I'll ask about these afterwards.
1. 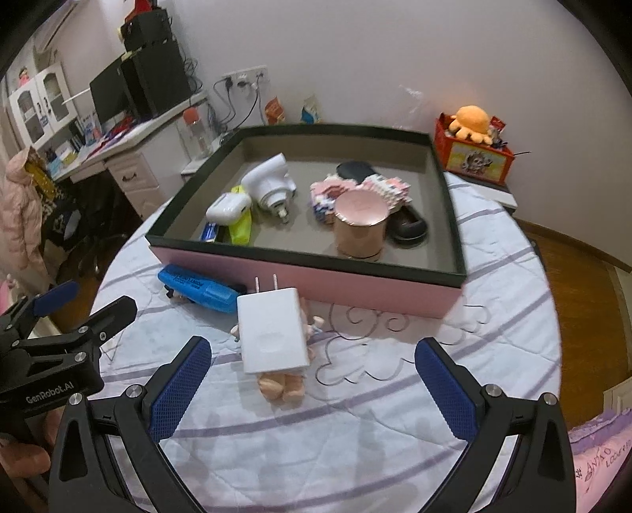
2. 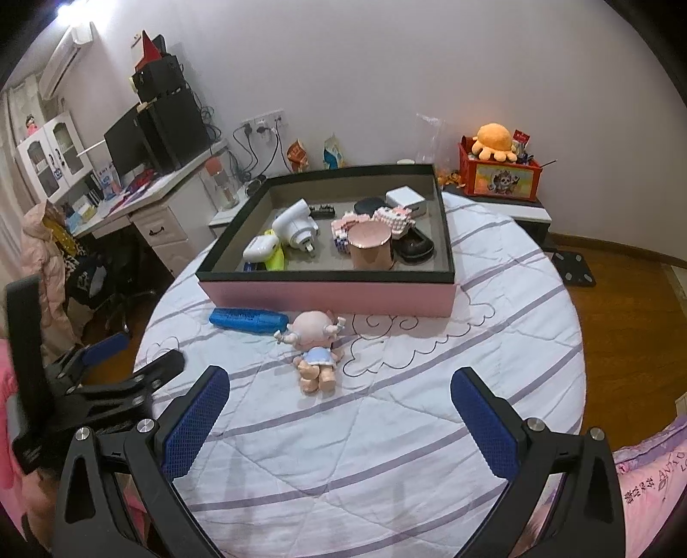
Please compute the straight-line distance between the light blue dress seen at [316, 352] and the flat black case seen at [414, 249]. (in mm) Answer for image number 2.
160 millimetres
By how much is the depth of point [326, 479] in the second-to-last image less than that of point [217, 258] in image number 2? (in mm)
207 millimetres
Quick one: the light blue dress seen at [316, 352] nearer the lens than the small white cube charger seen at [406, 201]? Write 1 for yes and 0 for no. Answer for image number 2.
1
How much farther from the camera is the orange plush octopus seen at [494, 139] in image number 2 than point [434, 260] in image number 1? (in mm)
523 millimetres
